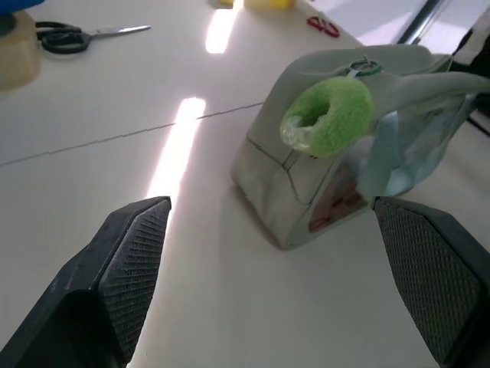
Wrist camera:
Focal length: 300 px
### Set the gripper width for the green plush keychain at (x=331, y=115): how wide is it?
approx. 58 millimetres

